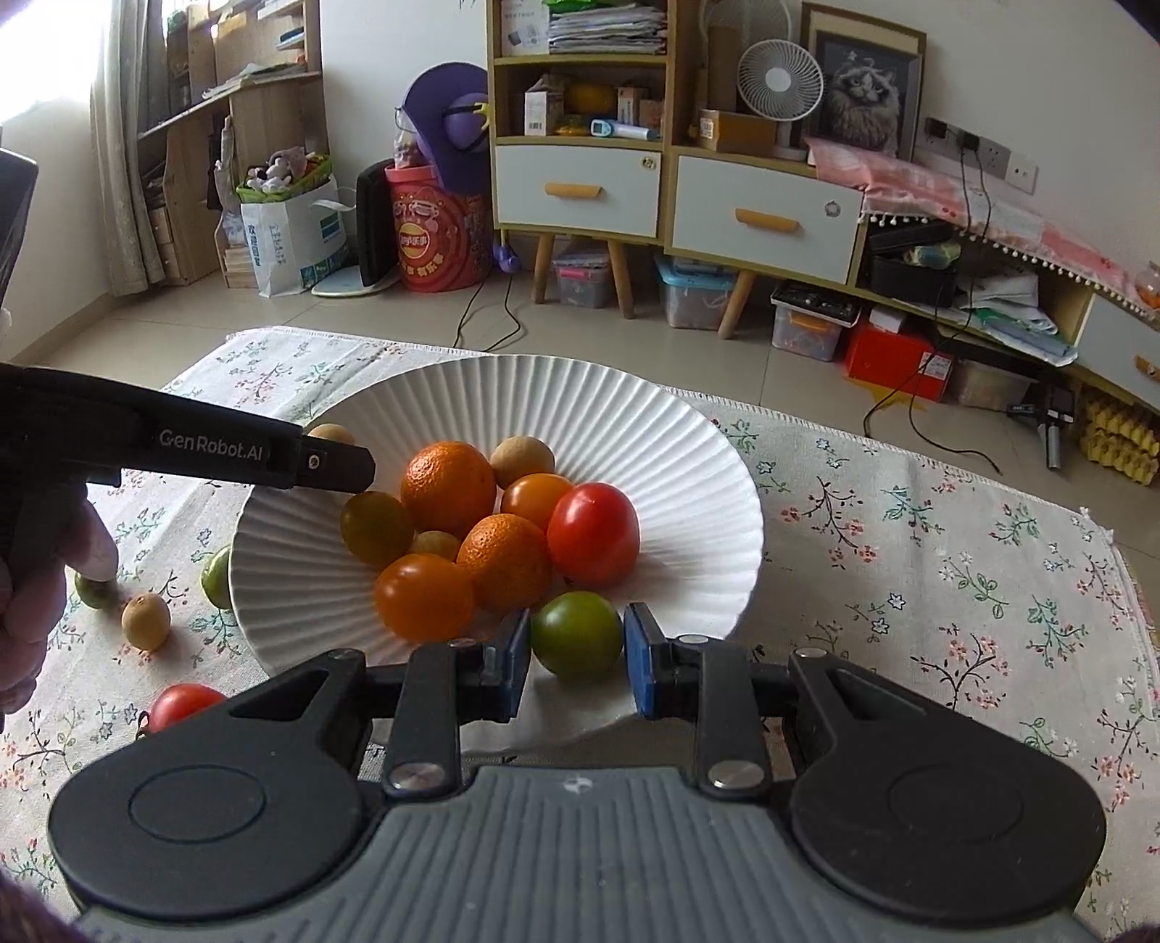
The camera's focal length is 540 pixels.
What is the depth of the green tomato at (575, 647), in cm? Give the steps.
True size ≈ 2.4 cm
Edges: (574, 683), (578, 591)
Size in pixels = sqrt((578 - 574)^2 + (683 - 591)^2) = 92 px
Distance from the camera = focal length * true size / size in pixels = 540 * 2.4 / 92 = 14.1 cm
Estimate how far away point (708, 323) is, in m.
1.110
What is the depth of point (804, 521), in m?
0.252
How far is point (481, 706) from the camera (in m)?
0.093
